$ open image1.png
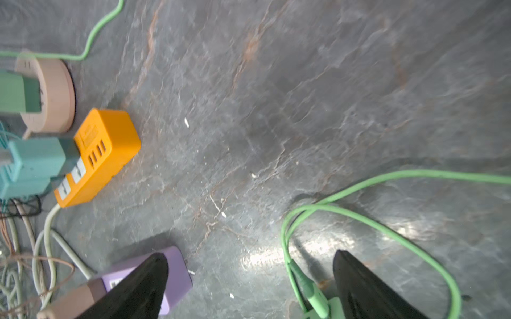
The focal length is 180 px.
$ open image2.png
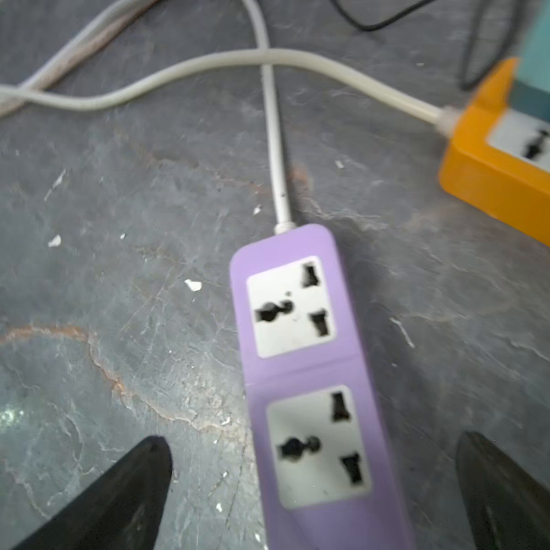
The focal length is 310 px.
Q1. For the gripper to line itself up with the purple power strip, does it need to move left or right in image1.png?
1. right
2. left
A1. 2

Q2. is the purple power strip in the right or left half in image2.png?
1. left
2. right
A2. 2

